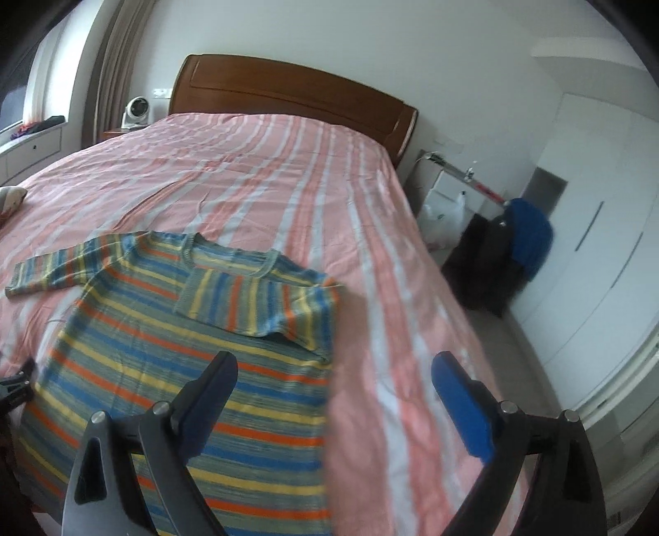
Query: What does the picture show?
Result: A bedroom seen from above robot or hand-held grippers, with a multicoloured striped top lying partly folded on a pink-striped bed.
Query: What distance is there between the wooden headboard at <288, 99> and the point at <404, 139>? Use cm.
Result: A string stretched from the wooden headboard at <288, 99> to the point at <404, 139> would measure 86.8 centimeters.
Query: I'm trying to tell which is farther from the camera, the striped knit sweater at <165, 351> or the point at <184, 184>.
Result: Of the striped knit sweater at <165, 351> and the point at <184, 184>, the camera is farther from the point at <184, 184>.
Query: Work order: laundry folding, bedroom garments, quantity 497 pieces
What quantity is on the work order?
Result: The work order lists 497 pieces.
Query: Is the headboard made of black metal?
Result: No, the headboard is brown and looks like wood.
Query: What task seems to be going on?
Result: A striped long-sleeved top appears to be being folded on a bed.
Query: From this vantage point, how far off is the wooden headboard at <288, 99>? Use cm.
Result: The depth of the wooden headboard at <288, 99> is 138.8 centimeters.
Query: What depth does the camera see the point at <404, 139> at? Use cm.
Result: In this image, the depth of the point at <404, 139> is roughly 160.6 centimeters.
